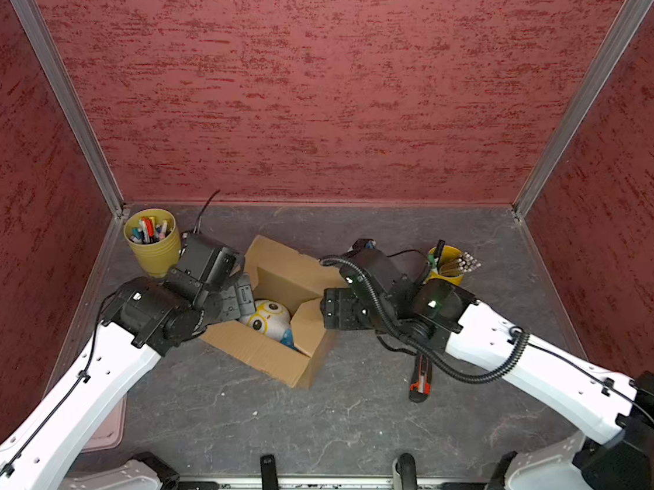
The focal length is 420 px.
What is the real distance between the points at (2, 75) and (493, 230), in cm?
119.6
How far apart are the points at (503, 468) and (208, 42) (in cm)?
96.2
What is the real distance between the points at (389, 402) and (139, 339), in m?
0.609
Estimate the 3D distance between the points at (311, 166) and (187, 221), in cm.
38.2
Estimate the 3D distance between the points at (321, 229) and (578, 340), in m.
0.692
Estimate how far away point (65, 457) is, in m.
0.411
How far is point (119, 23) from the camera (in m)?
0.869
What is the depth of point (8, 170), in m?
0.813
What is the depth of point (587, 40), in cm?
89.8
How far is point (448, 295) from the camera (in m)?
0.527
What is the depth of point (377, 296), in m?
0.552
